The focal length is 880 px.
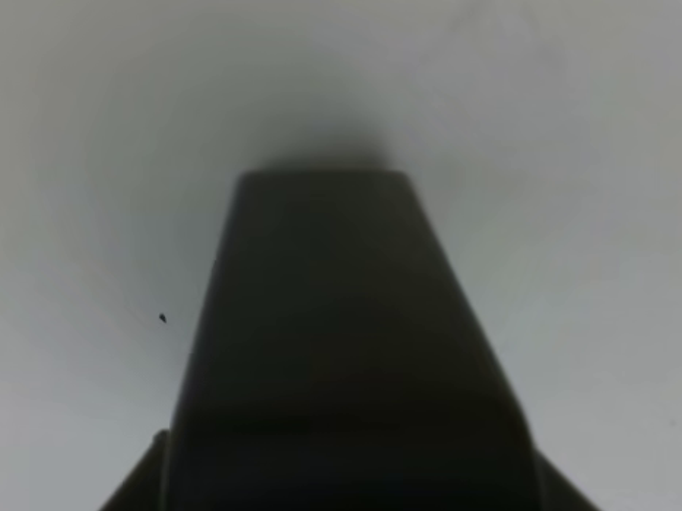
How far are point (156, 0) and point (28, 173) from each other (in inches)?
1.47

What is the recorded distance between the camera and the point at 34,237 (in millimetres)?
158

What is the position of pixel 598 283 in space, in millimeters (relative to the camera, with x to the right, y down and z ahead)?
(53, 6, 184)

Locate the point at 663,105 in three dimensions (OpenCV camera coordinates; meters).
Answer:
(0.061, -0.028, 0.171)

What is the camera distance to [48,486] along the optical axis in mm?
179

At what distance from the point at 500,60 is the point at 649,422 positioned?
91mm

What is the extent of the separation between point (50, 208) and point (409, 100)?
6.7 centimetres

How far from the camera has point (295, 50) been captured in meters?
0.15

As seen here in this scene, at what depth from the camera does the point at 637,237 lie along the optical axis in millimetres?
181

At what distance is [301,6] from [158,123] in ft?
0.10

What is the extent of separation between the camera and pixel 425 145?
16.5cm

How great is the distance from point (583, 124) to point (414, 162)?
3.3 centimetres

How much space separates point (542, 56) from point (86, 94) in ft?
0.27

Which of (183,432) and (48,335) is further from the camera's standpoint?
(48,335)

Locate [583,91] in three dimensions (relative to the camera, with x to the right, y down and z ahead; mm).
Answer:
(45, -31, 167)

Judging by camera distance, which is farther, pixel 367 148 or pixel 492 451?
pixel 367 148

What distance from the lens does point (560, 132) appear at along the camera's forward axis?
16.9 cm

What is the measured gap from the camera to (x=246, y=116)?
0.16 m

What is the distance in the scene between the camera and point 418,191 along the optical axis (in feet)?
0.55

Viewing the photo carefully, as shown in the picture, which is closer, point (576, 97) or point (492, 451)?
point (492, 451)

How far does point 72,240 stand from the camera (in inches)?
6.26
